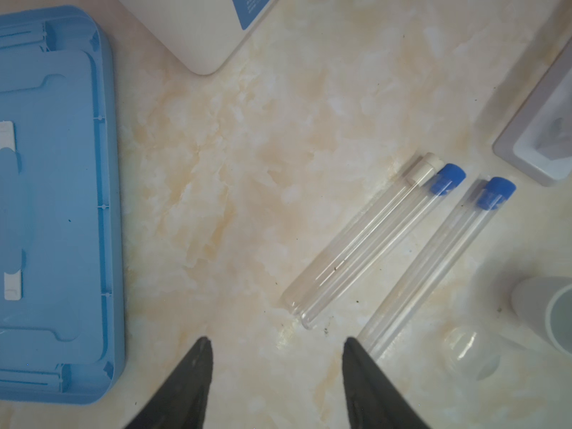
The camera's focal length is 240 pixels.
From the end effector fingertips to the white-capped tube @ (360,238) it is 12.6 centimeters.
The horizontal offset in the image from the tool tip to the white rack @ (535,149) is 18.1 centimeters to the right.
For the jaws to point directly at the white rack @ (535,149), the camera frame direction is up.
